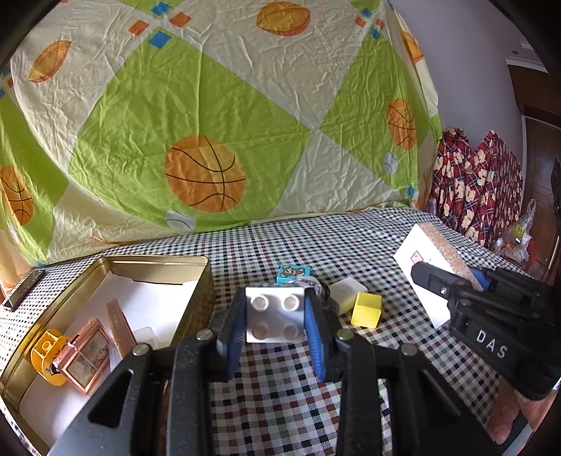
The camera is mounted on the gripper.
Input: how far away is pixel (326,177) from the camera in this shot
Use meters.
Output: 0.472 meters.
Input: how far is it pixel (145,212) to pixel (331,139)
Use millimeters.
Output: 434 millimeters.
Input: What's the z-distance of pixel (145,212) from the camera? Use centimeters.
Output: 38.2 centimeters.
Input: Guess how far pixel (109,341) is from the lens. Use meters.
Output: 0.149 meters.
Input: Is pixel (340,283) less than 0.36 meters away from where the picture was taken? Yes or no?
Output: Yes.
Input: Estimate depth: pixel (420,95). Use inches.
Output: 18.7 inches.
